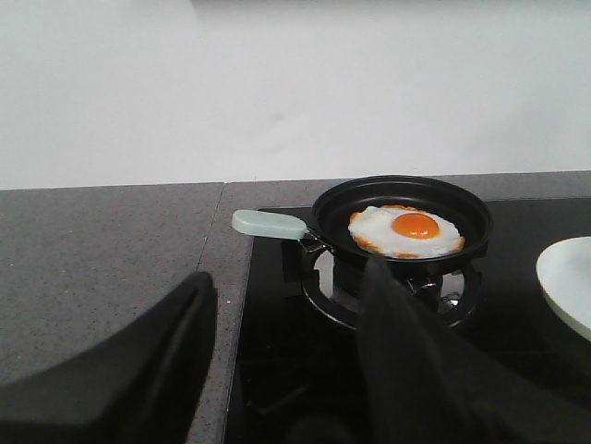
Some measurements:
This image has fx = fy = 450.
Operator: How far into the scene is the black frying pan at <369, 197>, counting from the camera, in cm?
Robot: 49.7
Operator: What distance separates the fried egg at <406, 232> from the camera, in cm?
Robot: 42.2
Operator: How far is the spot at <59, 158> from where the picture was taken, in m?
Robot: 0.699
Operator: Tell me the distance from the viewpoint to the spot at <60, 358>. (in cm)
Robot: 39.9
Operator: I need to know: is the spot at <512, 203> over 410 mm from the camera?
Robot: yep
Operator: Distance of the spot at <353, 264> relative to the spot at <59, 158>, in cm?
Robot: 52.8
